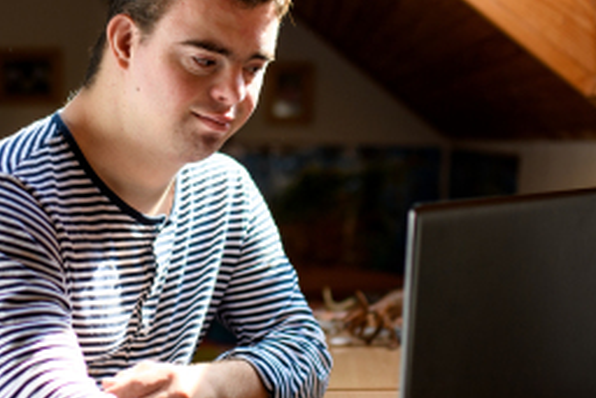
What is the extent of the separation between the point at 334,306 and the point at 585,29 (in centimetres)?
81

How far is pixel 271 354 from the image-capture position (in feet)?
4.19

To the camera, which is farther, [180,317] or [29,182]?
[180,317]

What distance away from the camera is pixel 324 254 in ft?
12.6

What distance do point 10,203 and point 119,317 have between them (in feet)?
0.69

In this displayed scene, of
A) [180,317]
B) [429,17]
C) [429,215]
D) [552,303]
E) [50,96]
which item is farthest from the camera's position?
[50,96]

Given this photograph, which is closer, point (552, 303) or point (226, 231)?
point (552, 303)

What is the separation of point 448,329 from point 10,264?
441mm

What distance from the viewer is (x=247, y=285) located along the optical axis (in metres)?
1.38

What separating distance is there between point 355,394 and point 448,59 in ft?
4.23

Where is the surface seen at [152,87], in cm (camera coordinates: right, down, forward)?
(-17, -13, 111)

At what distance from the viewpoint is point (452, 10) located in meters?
2.04

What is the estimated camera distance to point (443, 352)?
856 millimetres

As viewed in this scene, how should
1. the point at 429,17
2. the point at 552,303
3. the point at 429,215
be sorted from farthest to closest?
the point at 429,17
the point at 552,303
the point at 429,215

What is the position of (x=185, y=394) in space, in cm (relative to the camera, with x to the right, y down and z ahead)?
(-13, 22, 110)

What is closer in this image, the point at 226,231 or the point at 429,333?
the point at 429,333

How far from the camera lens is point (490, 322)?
0.91 metres

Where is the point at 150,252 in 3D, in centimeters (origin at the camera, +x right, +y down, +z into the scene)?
(-18, 7, 119)

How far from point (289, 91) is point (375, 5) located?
4.12 ft

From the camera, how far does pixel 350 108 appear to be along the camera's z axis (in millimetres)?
3793

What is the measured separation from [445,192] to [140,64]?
113 inches

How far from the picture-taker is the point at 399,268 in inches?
149

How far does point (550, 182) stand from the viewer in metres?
2.59
